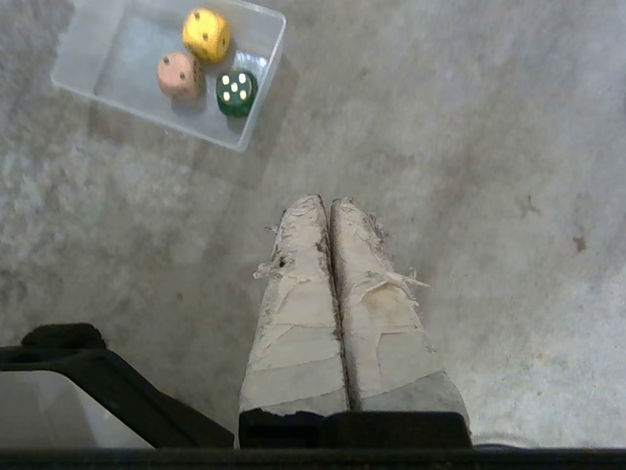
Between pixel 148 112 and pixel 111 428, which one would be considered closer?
pixel 111 428

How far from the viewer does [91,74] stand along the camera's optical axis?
59.0 cm

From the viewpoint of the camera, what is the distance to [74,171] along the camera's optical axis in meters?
0.584

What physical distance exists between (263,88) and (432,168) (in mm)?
250

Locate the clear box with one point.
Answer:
(132,55)

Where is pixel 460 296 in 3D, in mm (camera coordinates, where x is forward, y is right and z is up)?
(575, 197, -83)

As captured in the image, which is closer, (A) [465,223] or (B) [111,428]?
(B) [111,428]

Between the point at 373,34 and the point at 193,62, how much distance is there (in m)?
0.252

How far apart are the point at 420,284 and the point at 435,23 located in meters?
0.361

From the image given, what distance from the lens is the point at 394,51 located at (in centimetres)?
58.9

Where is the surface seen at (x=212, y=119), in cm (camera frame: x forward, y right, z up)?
(58.4, -14.4, 16.2)

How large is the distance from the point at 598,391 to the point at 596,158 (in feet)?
1.028

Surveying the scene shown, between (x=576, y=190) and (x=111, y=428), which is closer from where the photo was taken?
(x=111, y=428)

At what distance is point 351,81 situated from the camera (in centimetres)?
58.7

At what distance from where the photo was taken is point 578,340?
0.576 m

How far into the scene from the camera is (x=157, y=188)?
1.910ft

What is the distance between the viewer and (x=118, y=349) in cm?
57.2

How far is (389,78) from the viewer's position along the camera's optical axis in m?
0.587
